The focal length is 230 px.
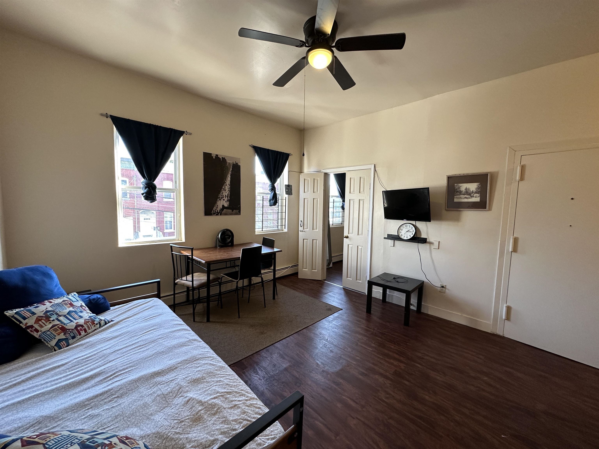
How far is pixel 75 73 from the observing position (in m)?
2.48

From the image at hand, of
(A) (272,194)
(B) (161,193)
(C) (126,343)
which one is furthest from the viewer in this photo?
(A) (272,194)

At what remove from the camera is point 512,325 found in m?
2.67

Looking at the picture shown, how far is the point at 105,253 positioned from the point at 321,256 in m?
3.36

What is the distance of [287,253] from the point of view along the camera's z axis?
4.89 meters

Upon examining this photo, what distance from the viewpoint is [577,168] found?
2.29m

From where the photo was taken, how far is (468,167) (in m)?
2.93

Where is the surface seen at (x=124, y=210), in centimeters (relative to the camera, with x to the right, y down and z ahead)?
(-227, -18, 294)

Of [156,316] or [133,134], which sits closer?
[156,316]

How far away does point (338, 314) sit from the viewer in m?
3.20

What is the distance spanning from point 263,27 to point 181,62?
1.13 m

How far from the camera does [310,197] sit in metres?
4.62

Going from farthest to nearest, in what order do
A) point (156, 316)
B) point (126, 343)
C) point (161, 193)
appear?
point (161, 193)
point (156, 316)
point (126, 343)

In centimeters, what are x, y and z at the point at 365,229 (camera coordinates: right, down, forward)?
(116, 9, 398)

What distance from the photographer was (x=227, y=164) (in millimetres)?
3801

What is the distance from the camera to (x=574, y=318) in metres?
2.32

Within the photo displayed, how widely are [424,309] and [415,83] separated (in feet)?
10.1

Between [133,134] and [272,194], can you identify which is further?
[272,194]

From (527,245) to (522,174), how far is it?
807mm

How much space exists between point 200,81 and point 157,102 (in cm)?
66

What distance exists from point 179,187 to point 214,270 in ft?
4.40

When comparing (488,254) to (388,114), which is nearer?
(488,254)

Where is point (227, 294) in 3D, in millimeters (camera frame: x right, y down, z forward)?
(-1232, 1199, 3854)
